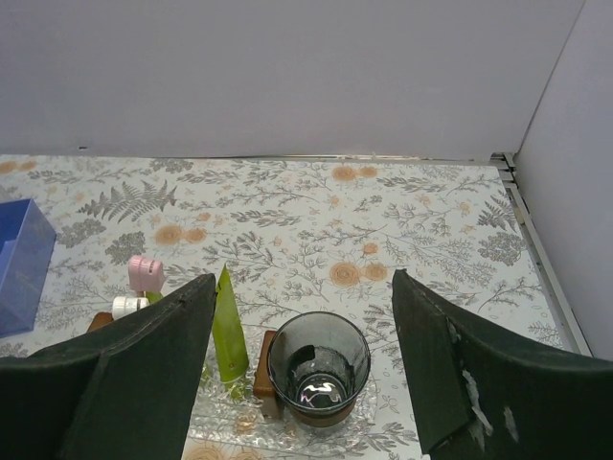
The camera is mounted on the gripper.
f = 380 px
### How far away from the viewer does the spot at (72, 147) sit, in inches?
27.7 inches.

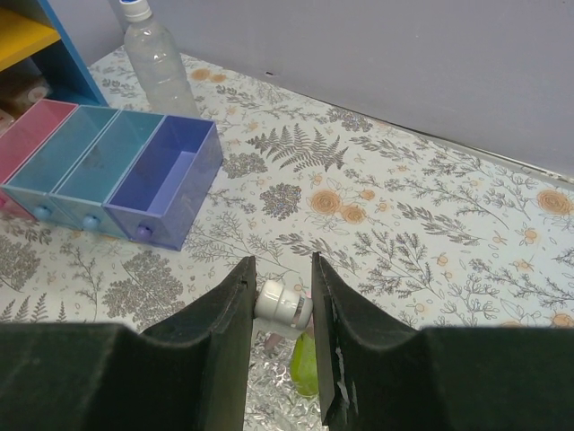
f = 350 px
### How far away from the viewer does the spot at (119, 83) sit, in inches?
26.7 inches.

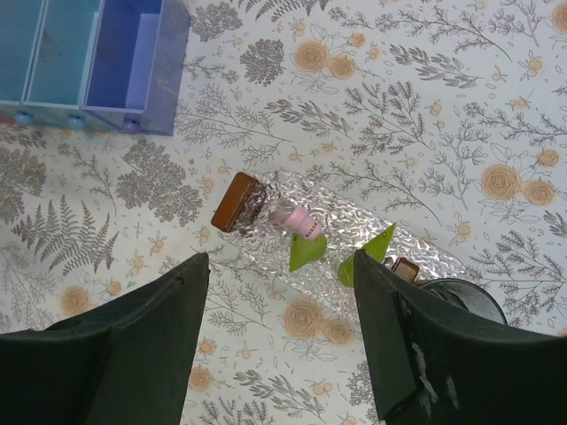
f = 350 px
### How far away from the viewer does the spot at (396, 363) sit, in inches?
3.7 inches.

